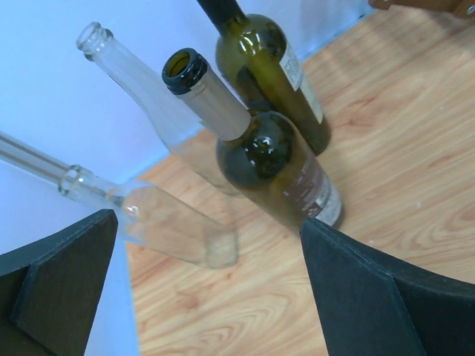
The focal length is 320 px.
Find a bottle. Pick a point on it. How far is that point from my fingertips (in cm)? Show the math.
Where the fingertips would meet: at (208, 221), depth ≈ 14.9 cm
Bottle: at (268, 165), depth ≈ 24.9 cm
Ahead = object depth - fingertip depth = 24.9 - 14.9 = 10.0 cm
Right of the fingertips ≈ 4.6 cm
Down from the fingertips ≈ -3.1 cm
Total distance = √(ahead² + right² + down²) = √(10.0² + 4.6² + (-3.1)²) = 11.4 cm
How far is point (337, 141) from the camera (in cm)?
43.6
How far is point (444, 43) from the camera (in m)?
0.407
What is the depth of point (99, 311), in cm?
50.5
